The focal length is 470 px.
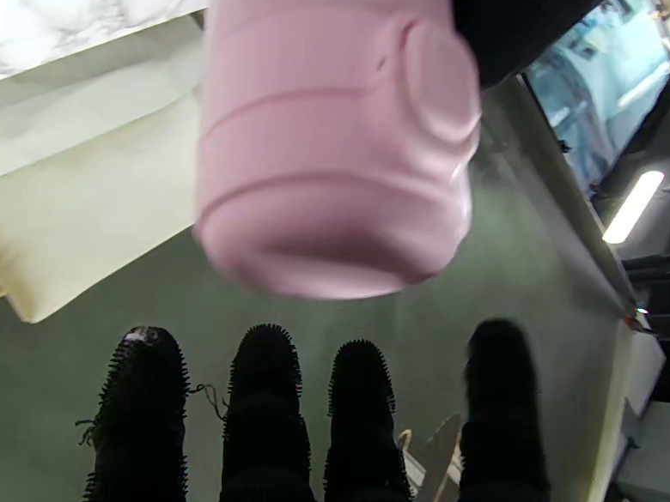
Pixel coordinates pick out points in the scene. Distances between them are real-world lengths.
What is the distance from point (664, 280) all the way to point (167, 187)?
3.450 metres

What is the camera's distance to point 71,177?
0.548 meters

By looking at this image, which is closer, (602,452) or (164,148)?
(164,148)

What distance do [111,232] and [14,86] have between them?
175 millimetres

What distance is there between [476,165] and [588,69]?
1.922m

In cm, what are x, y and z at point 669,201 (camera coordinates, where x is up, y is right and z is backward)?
(39.3, 262.6, -351.0)

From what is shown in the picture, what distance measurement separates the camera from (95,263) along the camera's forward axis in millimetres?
550

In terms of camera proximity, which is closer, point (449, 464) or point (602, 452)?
point (449, 464)

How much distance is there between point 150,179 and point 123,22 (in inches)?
8.24

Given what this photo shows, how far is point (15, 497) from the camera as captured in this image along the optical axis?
0.447 meters

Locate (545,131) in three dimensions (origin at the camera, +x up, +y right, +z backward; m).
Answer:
(0.314, 0.556, -1.210)

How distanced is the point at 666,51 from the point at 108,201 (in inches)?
168.75

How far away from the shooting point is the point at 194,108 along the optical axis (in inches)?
25.42

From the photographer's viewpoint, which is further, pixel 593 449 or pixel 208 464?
pixel 593 449

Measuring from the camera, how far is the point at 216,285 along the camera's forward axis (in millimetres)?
636

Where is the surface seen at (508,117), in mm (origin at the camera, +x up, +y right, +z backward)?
(339, 441, -1177)

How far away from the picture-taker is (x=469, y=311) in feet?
2.986

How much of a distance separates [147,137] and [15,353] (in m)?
0.286

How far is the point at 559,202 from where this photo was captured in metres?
1.264

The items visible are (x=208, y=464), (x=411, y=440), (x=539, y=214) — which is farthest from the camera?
(x=539, y=214)

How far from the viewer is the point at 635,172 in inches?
140.59

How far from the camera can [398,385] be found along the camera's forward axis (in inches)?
30.05

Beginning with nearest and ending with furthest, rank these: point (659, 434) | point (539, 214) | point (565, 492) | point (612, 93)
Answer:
point (565, 492)
point (539, 214)
point (659, 434)
point (612, 93)
